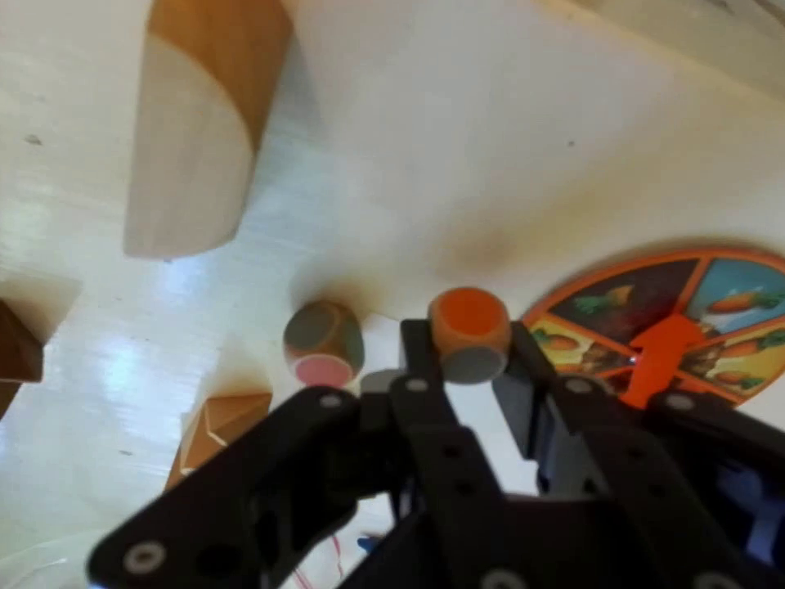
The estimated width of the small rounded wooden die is 1.9 cm.
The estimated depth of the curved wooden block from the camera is 11.4 cm.
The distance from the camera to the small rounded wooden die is 15.0 cm.
